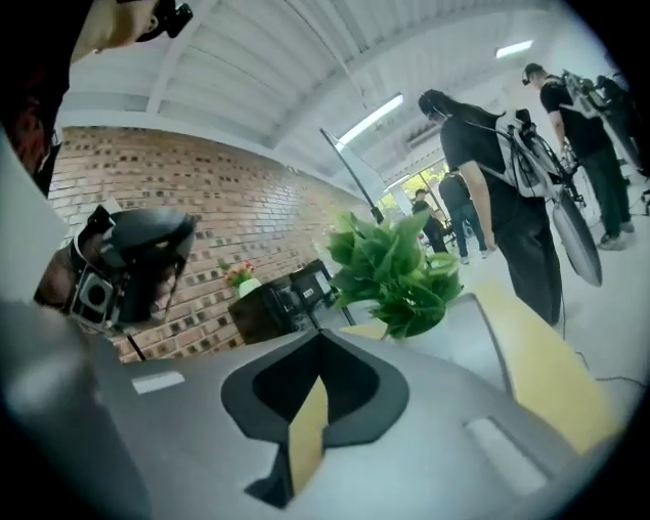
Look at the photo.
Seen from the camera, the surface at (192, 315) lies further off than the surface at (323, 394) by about 0.28 m.
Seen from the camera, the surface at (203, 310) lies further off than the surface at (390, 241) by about 0.43 m.
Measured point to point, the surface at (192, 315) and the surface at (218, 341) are 0.17 m apart.
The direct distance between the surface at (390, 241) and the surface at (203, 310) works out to 0.84 m.
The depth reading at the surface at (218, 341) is 0.61 m.
